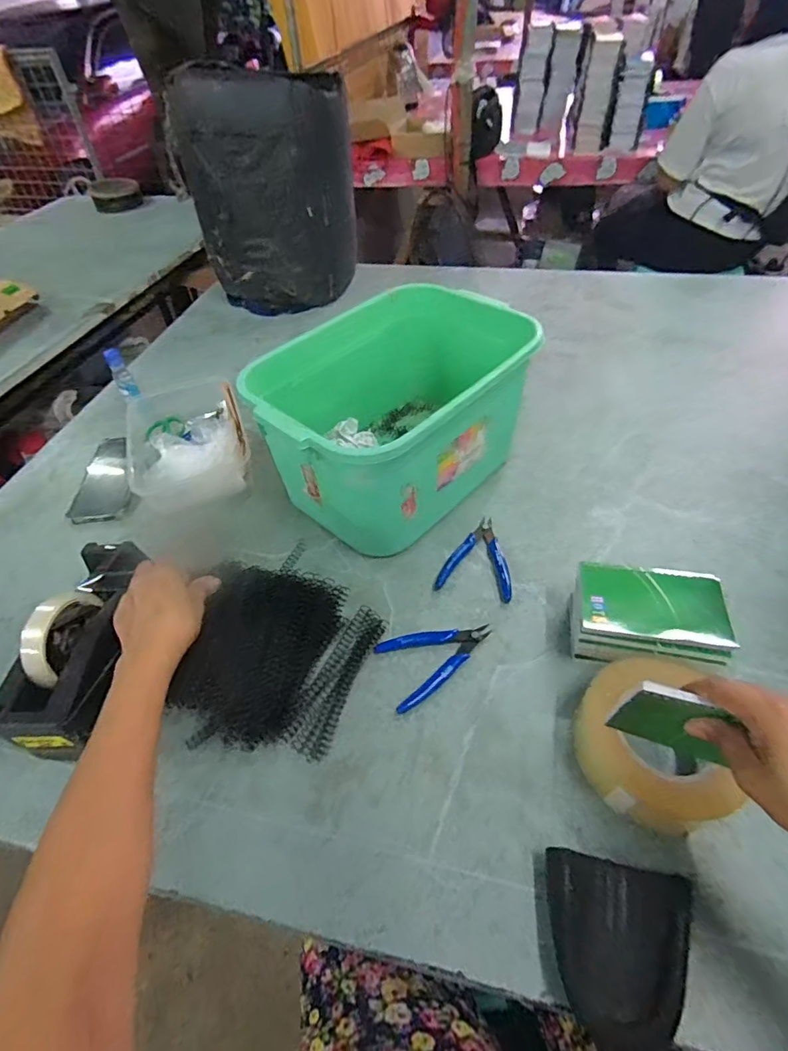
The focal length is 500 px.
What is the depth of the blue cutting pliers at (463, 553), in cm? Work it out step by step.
Opposite edges: (490, 519), (435, 591)
Physical size across the view ≈ 11.0 cm
Size in the image = √((490 - 435)² + (591 - 519)²) = 91 px
Distance = focal length × physical size / size in the image = 500 × 11.0 / 91 = 60.4 cm
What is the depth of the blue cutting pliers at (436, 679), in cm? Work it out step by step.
Opposite edges: (395, 712), (489, 626)
Physical size across the view ≈ 13.1 cm
Size in the image = √((489 - 395)² + (712 - 626)²) = 127 px
Distance = focal length × physical size / size in the image = 500 × 13.1 / 127 = 51.6 cm
